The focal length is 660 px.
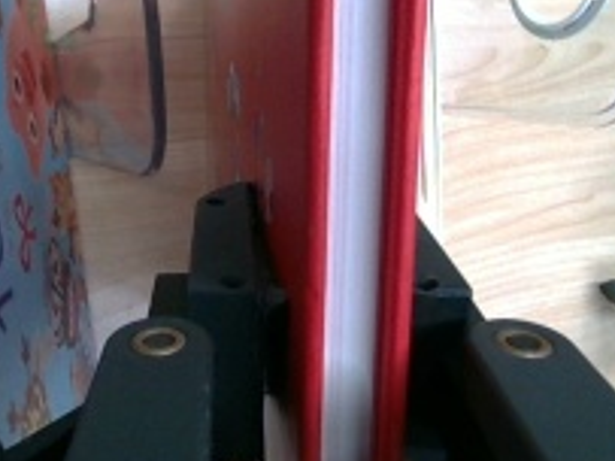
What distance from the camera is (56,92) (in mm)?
251

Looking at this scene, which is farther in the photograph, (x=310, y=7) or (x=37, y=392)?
(x=37, y=392)

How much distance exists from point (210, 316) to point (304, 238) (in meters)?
0.017

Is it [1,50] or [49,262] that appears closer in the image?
[1,50]

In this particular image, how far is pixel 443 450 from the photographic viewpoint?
0.281 feet

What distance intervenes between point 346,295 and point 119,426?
2.9 centimetres

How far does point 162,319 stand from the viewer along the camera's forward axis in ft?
0.257

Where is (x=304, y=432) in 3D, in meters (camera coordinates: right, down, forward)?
(-0.001, 0.023, 0.077)

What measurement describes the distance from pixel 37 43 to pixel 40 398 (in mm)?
128

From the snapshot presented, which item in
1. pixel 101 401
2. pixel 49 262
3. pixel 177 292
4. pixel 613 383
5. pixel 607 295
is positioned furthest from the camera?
pixel 613 383

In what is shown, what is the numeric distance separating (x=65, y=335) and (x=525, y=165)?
299 millimetres

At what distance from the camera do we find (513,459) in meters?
0.065

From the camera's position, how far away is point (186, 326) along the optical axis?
0.253 ft

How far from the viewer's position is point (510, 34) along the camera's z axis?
393mm

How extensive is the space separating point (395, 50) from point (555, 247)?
0.408m

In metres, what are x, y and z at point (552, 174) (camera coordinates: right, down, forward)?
(0.153, -0.035, 0.434)

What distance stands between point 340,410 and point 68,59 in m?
0.219

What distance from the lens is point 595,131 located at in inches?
17.65

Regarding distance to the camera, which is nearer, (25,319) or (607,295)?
(25,319)

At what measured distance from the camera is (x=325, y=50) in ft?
0.227

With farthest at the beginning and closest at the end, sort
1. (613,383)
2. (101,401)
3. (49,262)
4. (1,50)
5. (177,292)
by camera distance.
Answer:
1. (613,383)
2. (49,262)
3. (1,50)
4. (177,292)
5. (101,401)

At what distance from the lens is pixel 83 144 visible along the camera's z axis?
261 mm

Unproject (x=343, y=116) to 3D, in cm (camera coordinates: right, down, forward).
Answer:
(0.4, -1.2, 7.2)
